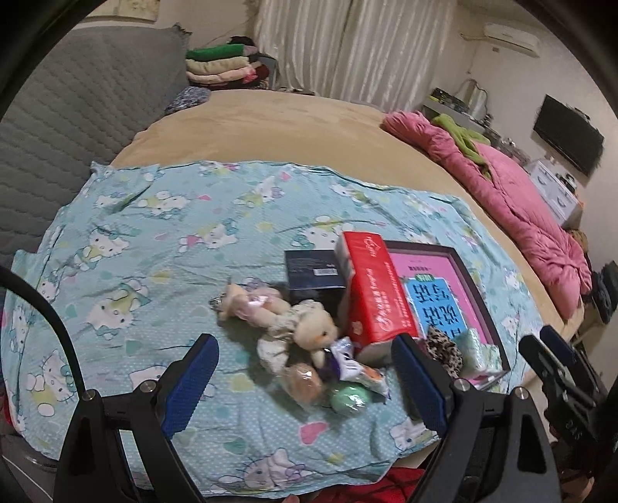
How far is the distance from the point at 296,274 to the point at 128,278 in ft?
0.899

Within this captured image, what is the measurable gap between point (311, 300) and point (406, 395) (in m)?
0.194

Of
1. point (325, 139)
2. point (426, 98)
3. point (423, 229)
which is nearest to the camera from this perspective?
point (423, 229)

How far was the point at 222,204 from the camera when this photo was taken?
0.460 meters

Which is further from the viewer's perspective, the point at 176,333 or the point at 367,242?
the point at 367,242

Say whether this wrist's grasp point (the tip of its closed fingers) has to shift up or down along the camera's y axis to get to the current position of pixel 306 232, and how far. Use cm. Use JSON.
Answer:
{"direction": "up", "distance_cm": 10.8}

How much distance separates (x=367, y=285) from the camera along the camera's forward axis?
0.286 metres

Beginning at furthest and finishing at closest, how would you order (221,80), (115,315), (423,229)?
(221,80), (423,229), (115,315)

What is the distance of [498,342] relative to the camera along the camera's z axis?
324 millimetres

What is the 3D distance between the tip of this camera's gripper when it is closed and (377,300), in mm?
165

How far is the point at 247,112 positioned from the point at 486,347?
119.5cm

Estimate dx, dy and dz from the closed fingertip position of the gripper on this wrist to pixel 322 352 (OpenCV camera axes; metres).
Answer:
(0.018, 0.060, 0.134)

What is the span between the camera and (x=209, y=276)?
0.349m

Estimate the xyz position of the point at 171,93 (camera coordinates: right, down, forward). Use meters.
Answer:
(-0.771, -1.008, 0.905)

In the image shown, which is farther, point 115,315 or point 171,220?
point 171,220

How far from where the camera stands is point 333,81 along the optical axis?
207.3 cm

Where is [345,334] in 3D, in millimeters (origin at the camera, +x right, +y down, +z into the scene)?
(49, 83, 296)

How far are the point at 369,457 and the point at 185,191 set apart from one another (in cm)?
60.0

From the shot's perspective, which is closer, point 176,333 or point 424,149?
point 176,333

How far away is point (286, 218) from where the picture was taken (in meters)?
0.472

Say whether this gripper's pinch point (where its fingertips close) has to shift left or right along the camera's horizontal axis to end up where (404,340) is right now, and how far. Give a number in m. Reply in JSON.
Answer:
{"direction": "right", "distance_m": 0.047}

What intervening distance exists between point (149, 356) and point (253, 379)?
14.3 cm

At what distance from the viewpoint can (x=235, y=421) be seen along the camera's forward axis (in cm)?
22.5

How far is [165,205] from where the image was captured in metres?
0.432

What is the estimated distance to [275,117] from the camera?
885 millimetres

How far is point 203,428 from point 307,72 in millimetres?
2944

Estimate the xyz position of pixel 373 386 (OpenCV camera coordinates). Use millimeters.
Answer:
(79, 138, 252)
